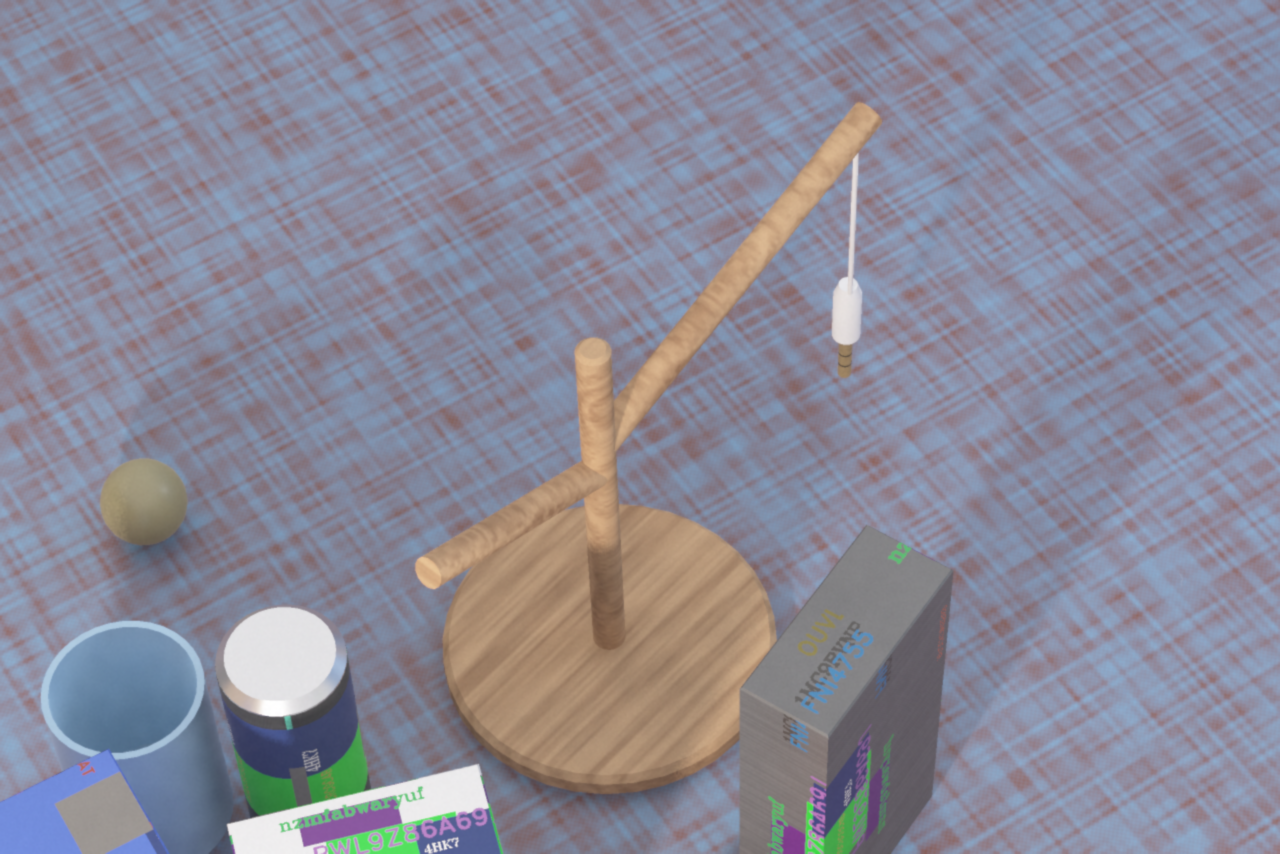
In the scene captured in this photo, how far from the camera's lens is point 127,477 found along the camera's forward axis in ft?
4.82

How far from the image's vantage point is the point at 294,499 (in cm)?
150.8

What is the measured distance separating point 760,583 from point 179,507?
10.52 inches

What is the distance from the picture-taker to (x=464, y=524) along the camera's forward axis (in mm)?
1497

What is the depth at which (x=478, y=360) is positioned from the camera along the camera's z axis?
1555 mm

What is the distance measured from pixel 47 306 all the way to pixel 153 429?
9.6 centimetres

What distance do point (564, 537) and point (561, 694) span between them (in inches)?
3.32

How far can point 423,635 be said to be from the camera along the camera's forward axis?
146.1 centimetres

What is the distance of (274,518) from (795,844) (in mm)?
333

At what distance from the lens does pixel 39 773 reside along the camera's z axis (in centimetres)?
142.2

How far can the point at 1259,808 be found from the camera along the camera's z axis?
1397 millimetres

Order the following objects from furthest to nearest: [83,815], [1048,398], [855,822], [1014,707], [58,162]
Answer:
1. [58,162]
2. [1048,398]
3. [1014,707]
4. [855,822]
5. [83,815]

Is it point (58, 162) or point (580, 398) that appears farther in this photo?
point (58, 162)

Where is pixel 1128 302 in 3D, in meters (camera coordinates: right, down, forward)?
(0.237, -0.060, 1.567)

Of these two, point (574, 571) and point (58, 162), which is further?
point (58, 162)

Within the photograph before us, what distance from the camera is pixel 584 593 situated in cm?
145.5

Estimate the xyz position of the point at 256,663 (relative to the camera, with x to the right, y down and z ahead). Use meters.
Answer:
(-0.154, 0.095, 1.294)
